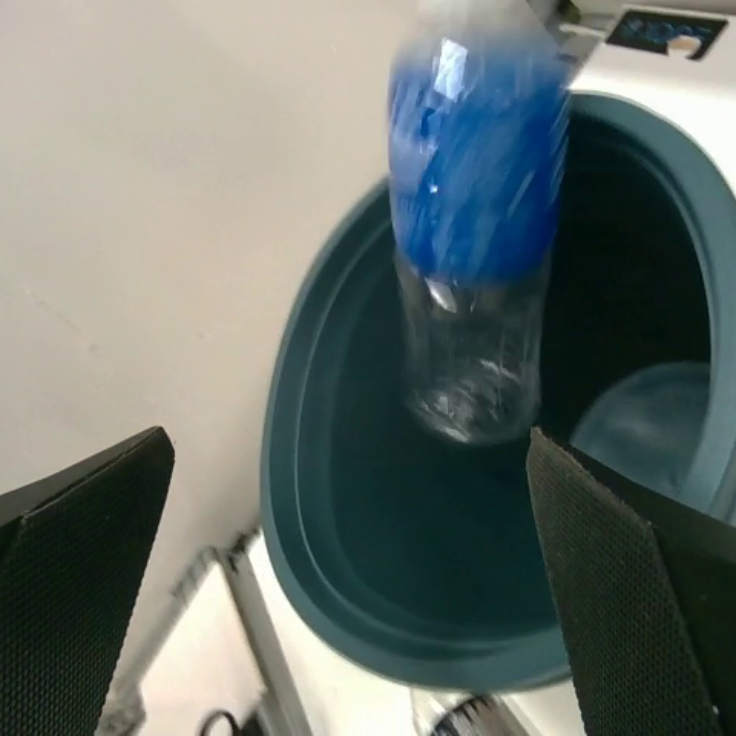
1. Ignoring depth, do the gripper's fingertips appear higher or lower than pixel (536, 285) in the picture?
lower
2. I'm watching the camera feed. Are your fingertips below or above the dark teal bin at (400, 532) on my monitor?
above
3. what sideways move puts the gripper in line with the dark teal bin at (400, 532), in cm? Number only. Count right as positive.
2.0
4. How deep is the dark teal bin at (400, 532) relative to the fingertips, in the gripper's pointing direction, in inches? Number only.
2.1
